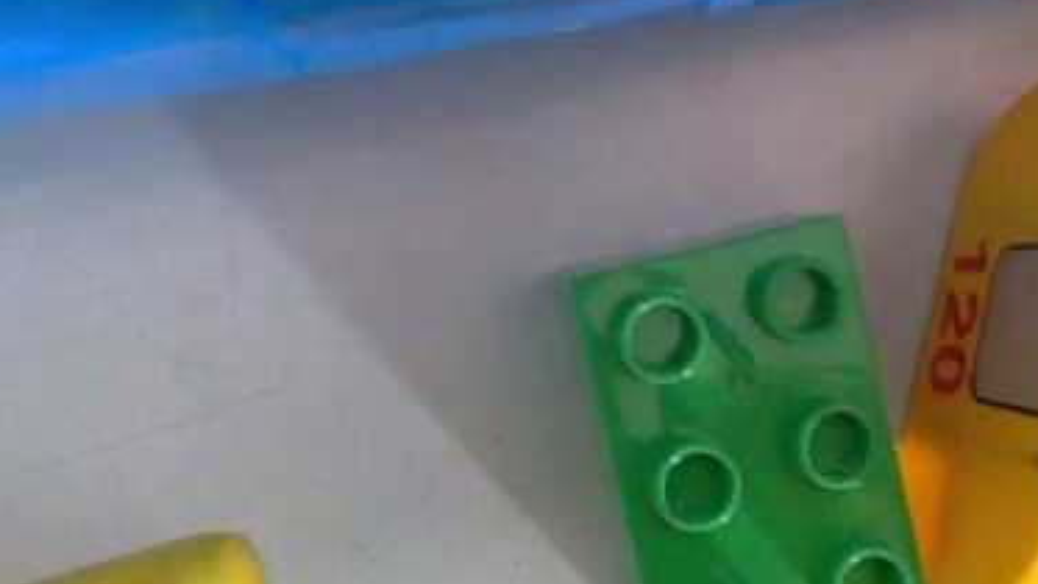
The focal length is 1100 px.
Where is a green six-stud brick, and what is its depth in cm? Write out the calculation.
Pixel: (747, 454)
Edge pixels: (619, 489), (888, 426)
Apparent size = sqrt((888 - 619)^2 + (489 - 426)^2) = 276 px
True size: about 3.1 cm
Depth = focal length * true size / apparent size = 1100 * 3.1 / 276 = 12.4 cm
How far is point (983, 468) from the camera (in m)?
0.121
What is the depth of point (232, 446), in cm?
12.8
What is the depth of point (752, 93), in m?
0.142
